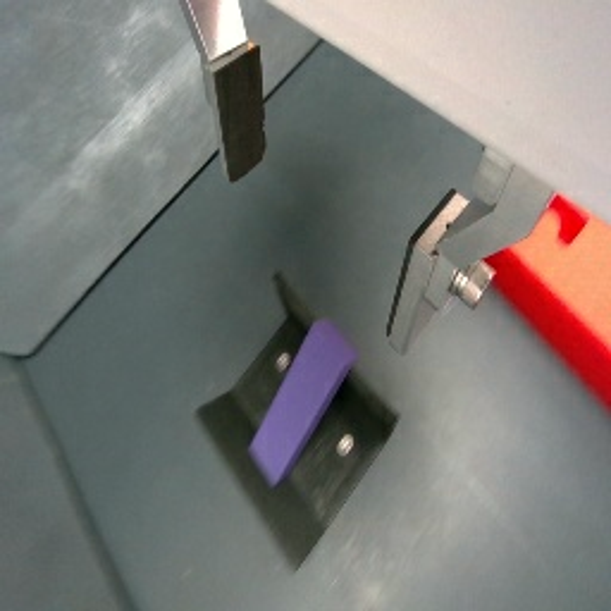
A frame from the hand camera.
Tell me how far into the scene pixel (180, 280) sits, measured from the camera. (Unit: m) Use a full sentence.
Relative to the camera, pixel (180, 280) sits at a depth of 0.380 meters.
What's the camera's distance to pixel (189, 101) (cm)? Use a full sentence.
Pixel (189, 101) has a depth from the camera of 39.3 centimeters.
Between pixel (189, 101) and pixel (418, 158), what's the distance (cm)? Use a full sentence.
Measured point to point, pixel (189, 101) and pixel (418, 158) are 24.4 centimeters apart.
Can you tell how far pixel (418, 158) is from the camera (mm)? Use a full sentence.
Pixel (418, 158) is at a depth of 380 millimeters.
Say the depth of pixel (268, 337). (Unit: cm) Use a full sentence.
The estimated depth of pixel (268, 337) from the camera is 35.0 centimeters.
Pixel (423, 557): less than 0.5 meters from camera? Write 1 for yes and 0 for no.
1
